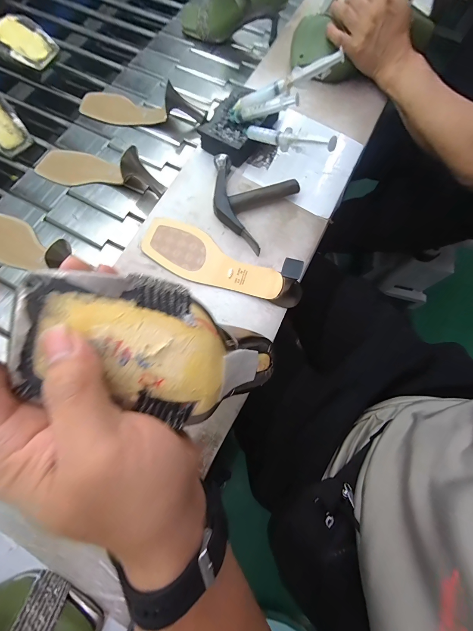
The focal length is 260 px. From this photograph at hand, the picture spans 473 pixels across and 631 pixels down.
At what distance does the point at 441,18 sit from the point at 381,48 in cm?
24.3

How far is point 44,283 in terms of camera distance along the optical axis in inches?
4.88

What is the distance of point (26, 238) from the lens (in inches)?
17.44

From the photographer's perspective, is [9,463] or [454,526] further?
[454,526]

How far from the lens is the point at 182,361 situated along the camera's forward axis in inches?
6.04

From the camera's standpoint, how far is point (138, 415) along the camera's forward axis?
0.13 m

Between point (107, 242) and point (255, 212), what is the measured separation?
10.19 inches

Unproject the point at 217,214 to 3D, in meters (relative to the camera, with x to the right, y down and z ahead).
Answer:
(-0.028, -0.153, 0.392)

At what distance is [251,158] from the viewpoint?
42.9 cm

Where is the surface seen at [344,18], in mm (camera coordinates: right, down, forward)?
(180, -495, 432)

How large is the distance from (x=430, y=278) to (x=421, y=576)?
1.03 m

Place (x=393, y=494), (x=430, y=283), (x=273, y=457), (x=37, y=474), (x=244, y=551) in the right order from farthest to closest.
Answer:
(x=430, y=283), (x=244, y=551), (x=273, y=457), (x=393, y=494), (x=37, y=474)

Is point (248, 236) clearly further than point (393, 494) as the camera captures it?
Yes

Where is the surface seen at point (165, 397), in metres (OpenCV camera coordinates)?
(-0.041, 0.047, 0.149)

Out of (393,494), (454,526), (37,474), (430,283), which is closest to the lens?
(37,474)

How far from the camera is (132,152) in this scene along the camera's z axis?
0.42 meters

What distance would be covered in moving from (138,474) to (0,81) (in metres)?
0.87

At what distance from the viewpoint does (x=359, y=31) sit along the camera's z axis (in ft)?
1.40

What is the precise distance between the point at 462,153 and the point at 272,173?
29.9cm

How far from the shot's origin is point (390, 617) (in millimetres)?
197

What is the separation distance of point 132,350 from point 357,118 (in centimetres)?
58.5

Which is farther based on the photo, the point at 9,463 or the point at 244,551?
the point at 244,551

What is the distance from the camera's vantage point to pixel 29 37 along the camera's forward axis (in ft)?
1.64
